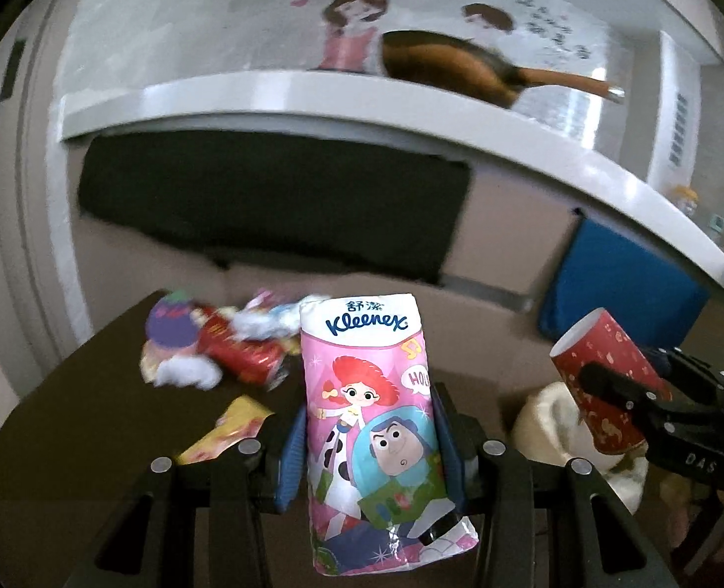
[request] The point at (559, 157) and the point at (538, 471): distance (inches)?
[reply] 12.7 in
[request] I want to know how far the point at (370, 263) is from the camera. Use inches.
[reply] 14.5 in
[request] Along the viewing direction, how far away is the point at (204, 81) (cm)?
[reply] 27.8 cm
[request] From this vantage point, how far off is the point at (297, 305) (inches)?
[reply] 15.1 in
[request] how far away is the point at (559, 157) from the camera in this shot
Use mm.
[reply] 258 mm
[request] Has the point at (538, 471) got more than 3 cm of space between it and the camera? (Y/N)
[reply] Y
